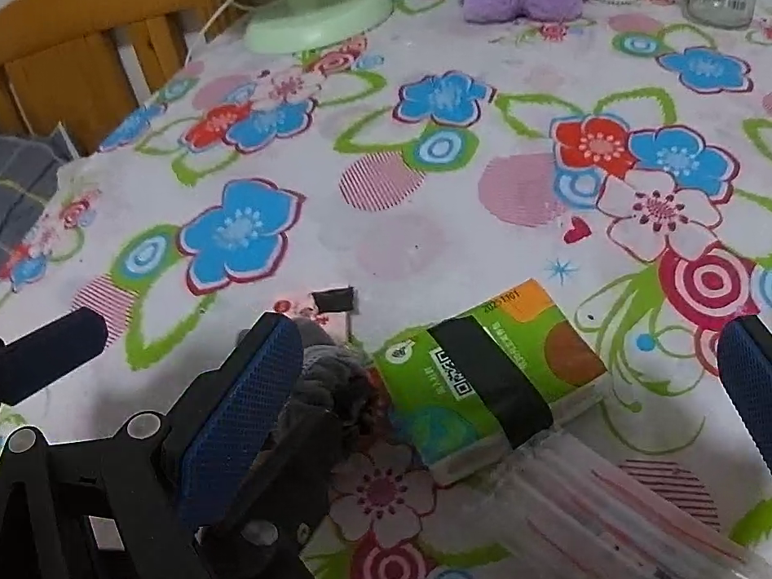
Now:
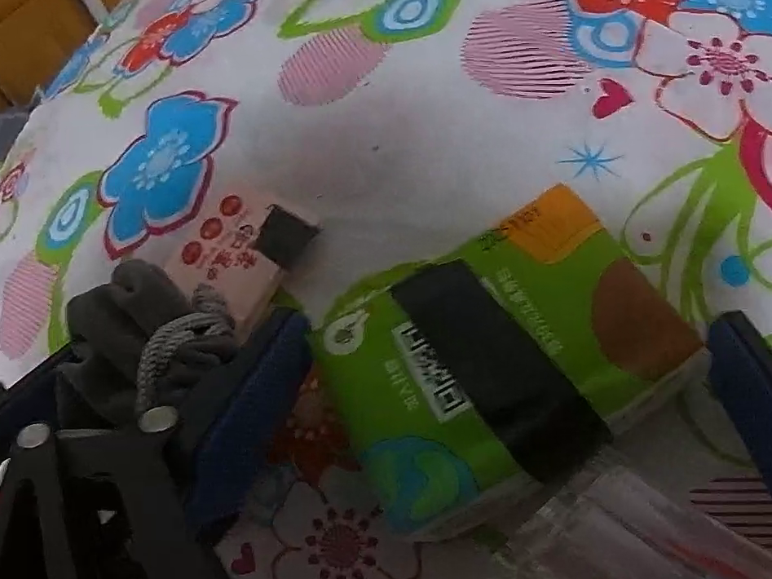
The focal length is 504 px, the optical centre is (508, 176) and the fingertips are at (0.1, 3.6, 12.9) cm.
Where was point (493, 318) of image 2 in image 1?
[489, 347]
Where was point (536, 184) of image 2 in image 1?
[519, 279]
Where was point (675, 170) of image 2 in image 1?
[614, 279]
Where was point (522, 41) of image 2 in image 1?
[521, 183]
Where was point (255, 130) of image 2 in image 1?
[323, 221]
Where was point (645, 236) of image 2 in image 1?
[589, 317]
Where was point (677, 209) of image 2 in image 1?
[612, 303]
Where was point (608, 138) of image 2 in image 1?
[572, 256]
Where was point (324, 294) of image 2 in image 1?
[377, 337]
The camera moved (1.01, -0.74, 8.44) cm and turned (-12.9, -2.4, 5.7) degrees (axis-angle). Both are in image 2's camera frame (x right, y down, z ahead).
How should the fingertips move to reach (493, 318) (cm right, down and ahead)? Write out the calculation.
In image 1: (489, 347)
Lens distortion: too large to triangulate
Estimated depth ≈ 9.7 cm
Right of the camera = (x − centre x) × depth / focal length = (493 − 508) × 9.7 / 504 = -0.3 cm
Down from the camera = (y − centre y) × depth / focal length = (318 − 176) × 9.7 / 504 = 2.7 cm
Offset = (right, down, depth) − fingertips = (-0.3, 2.7, 9.7) − (0.1, 3.6, 12.9) = (-0.4, -0.9, -3.2) cm
If I closed now, would that point be between the fingertips? maybe
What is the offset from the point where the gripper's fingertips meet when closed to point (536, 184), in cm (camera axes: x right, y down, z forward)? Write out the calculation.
In image 1: (519, 279)
Lens distortion: too large to triangulate
Estimated depth ≈ 14.9 cm
Right of the camera = (x − centre x) × depth / focal length = (536 − 508) × 14.9 / 504 = 0.8 cm
Down from the camera = (y − centre y) × depth / focal length = (184 − 176) × 14.9 / 504 = 0.2 cm
Offset = (right, down, depth) − fingertips = (0.8, 0.2, 14.9) − (0.1, 3.6, 12.9) = (0.7, -3.4, 2.0) cm
If I closed now, would that point be between the fingertips? no
